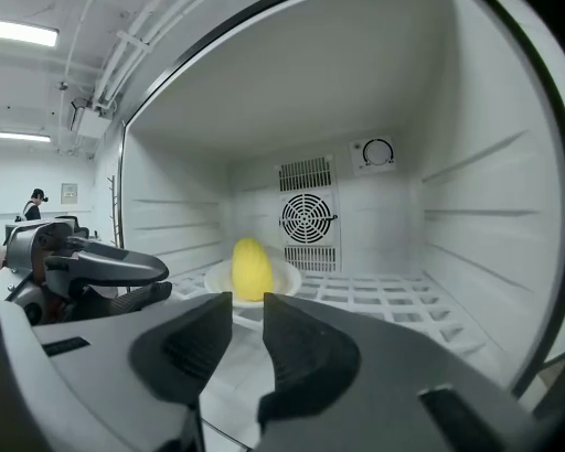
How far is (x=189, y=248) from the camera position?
256mm

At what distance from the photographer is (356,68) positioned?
0.114m

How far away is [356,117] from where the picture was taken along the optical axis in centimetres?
19.8

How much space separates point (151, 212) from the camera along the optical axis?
19.1cm

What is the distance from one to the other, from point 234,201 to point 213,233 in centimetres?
7.9

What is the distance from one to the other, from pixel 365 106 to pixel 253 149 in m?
0.194

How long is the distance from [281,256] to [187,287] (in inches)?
6.62

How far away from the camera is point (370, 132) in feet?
0.747

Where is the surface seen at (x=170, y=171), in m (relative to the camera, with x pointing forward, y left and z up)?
(0.215, 0.174, 0.085)

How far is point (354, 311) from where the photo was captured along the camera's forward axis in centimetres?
15.4

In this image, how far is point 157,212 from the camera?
20.0cm

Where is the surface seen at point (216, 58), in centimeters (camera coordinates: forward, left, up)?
(9.2, 4.8, 13.9)

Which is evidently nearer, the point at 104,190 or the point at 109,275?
the point at 109,275

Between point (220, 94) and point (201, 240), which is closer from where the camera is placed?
point (220, 94)

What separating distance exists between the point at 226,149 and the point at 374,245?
29.3 cm

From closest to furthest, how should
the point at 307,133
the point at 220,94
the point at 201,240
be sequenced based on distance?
the point at 220,94 < the point at 307,133 < the point at 201,240

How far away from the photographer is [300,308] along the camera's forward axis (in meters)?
0.089

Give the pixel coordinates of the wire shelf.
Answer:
(386, 298)
